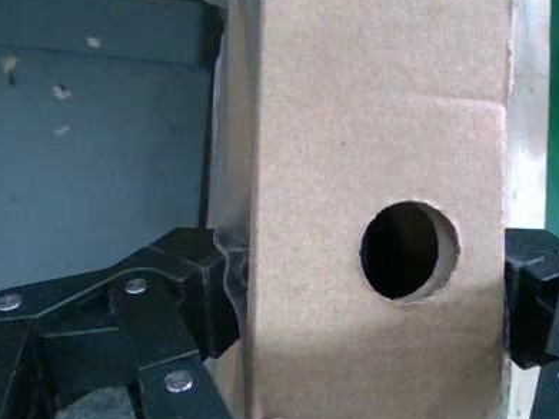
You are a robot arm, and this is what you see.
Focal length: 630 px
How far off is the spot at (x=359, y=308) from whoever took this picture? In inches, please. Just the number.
4.7

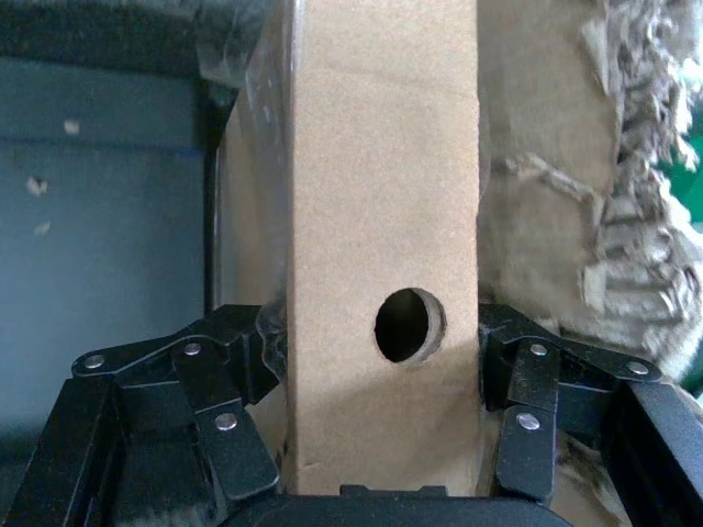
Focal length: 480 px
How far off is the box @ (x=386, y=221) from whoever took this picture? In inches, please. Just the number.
4.6

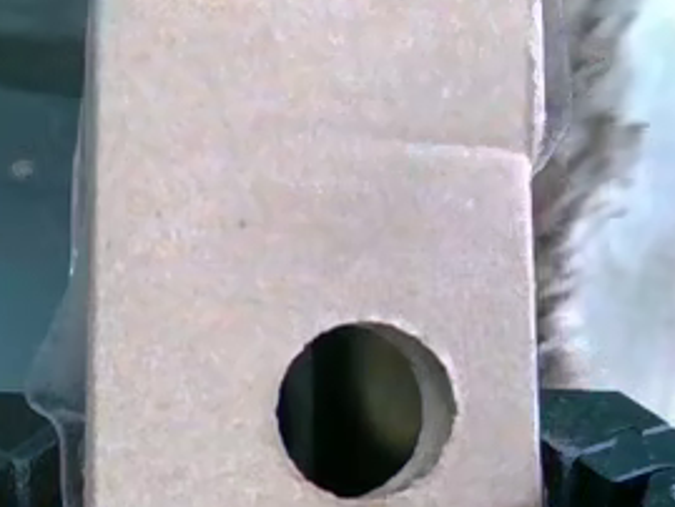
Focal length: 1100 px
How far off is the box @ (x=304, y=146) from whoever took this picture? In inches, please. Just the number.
4.8

